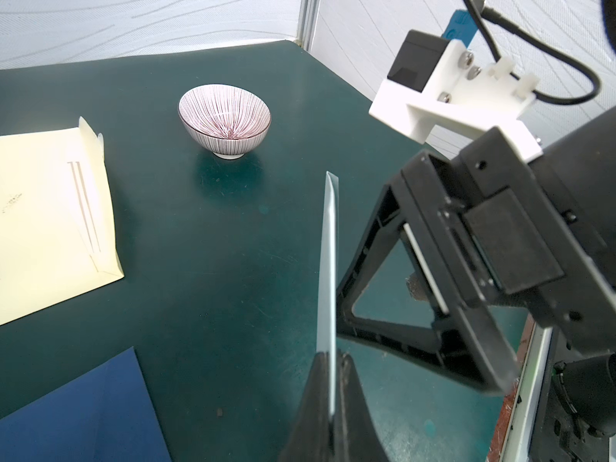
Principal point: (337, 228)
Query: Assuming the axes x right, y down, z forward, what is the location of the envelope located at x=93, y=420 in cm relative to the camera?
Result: -17.2, 13.3, 18.5
